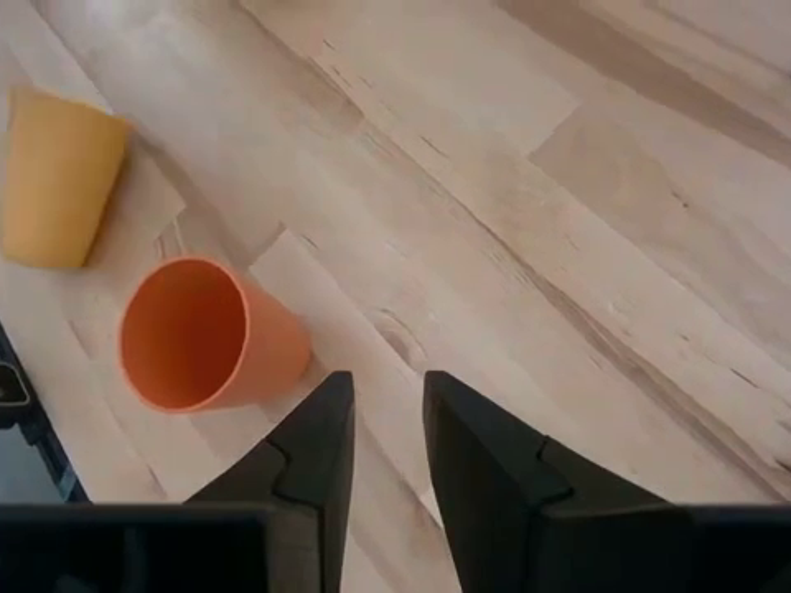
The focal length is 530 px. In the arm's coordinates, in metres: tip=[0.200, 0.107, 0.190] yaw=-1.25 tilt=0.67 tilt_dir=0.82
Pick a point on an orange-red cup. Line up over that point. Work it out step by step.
Orange-red cup: at (210, 336)
Going straight down, the gripper lands at: (492, 406)
Gap right in the image ≈ -0.163 m
Gap up in the image ≈ 0.043 m
Image right, in the arm's axes = (cos(yaw), sin(yaw)) = (cos(-1.25), sin(-1.25)) = (0.315, -0.949)
Image up, in the arm's axes = (-sin(yaw), cos(yaw)) = (0.949, 0.315)
Move = gap right × image right + gap up × image up = -0.163 × (0.315, -0.949) + 0.043 × (0.949, 0.315) = (-0.011, 0.168) m
New position = tip + move = (0.200, 0.107) + (-0.011, 0.168) = (0.189, 0.275) m
Distance to move = √((-0.011)² + 0.168²) = 0.168 m
Lined up to begin with (within 0.02 m)? 0.168 ≥ 0.02, so no
